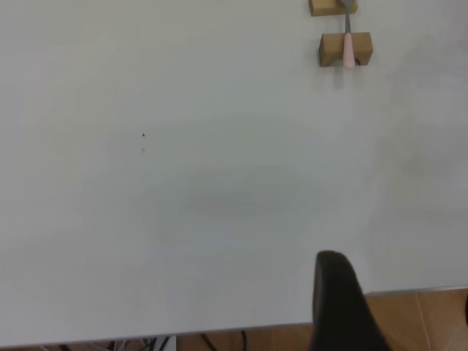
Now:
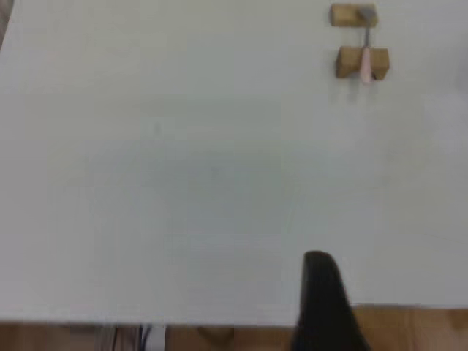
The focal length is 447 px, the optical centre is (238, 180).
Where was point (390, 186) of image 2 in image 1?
[388, 168]
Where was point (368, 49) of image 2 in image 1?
[349, 34]
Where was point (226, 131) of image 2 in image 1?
[215, 132]
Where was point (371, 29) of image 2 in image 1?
[350, 15]
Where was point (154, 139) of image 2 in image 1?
[144, 148]
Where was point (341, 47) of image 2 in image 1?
[323, 35]
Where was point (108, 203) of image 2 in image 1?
[103, 217]
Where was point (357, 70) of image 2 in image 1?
[341, 57]
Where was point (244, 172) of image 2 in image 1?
[238, 170]
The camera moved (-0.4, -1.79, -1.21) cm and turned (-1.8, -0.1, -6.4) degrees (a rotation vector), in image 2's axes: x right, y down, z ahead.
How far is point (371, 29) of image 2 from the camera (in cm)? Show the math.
Match in image 1: (350, 15)
Lens distortion: small
Without the rotation = (350, 15) rotated by (1.8, 0.1, 6.4) degrees = (371, 13)
Parallax in y = 13 − 29 = -16 px
Pixels from centre = 13 − 180 = -167 px
Depth = (focal length × move down − pixels from centre × move ahead) / parallax = (447 × (-1.79) − (-167) × (-1.21)) / (-16) = (-800.13 − 202.07) / (-16) = -1002.2 / (-16) = 62.6 cm
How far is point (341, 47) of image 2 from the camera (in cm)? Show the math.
Match in image 1: (323, 35)
Lens distortion: small
Without the rotation = (323, 35) rotated by (1.8, 0.1, 6.4) degrees = (341, 30)
Parallax in y = 30 − 47 = -17 px
Pixels from centre = 30 − 180 = -150 px
Depth = (focal length × move down − pixels from centre × move ahead) / parallax = (447 × (-1.79) − (-150) × (-1.21)) / (-17) = (-800.13 − 181.5) / (-17) = -981.63 / (-17) = 57.7 cm
